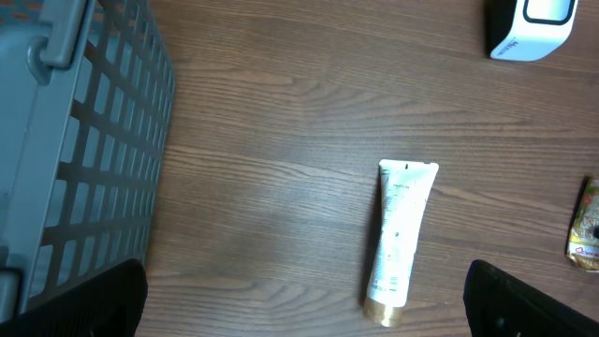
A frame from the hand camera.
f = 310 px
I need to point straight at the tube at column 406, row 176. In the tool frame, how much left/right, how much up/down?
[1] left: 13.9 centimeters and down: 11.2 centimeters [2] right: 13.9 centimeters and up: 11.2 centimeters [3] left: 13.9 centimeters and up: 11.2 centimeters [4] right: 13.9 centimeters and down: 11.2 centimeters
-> 4
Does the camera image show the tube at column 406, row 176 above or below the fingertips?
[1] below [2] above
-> 2
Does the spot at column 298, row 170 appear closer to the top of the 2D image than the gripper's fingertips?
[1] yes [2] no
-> 1
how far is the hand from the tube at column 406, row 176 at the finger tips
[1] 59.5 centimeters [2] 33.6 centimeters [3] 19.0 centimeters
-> 2
